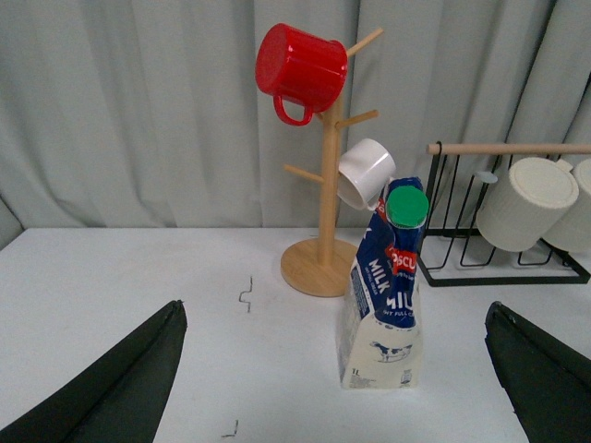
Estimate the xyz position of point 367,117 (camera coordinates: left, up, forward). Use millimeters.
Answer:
(-72, 110, 371)

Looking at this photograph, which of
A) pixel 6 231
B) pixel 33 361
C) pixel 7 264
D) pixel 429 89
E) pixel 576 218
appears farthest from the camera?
pixel 6 231

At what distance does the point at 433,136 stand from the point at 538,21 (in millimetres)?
174

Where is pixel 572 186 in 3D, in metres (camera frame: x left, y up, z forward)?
(-0.305, 0.045, 0.403)

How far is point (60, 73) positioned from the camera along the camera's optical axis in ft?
1.498

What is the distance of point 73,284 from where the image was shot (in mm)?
500

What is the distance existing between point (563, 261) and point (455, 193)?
177 mm

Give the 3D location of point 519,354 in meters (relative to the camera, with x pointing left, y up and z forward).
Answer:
(-0.053, -0.030, 0.086)

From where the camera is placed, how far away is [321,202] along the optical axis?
465 millimetres

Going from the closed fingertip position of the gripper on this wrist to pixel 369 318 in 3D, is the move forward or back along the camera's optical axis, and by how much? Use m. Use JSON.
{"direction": "forward", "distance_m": 0.204}

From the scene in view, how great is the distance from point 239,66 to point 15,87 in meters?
0.296

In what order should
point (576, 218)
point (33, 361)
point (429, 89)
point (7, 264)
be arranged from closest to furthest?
point (33, 361), point (576, 218), point (429, 89), point (7, 264)

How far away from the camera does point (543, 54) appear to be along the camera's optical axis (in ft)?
1.492

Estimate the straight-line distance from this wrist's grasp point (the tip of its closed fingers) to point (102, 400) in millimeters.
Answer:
57

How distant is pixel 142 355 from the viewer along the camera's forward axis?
0.077m

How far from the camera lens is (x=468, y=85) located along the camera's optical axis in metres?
0.483

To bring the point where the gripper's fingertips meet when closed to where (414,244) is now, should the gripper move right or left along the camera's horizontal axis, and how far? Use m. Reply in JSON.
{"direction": "right", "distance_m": 0.079}

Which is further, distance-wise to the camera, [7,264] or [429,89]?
[7,264]

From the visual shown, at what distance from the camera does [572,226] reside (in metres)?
0.434

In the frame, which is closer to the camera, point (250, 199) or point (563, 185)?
point (563, 185)

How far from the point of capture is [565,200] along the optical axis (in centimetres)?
39.4

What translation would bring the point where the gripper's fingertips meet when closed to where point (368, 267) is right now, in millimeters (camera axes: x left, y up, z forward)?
(-59, -16, 241)

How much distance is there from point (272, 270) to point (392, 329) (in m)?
0.260

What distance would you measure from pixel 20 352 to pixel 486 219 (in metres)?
0.565

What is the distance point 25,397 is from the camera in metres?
0.357

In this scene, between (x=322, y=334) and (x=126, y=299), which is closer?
(x=322, y=334)

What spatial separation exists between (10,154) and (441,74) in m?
0.608
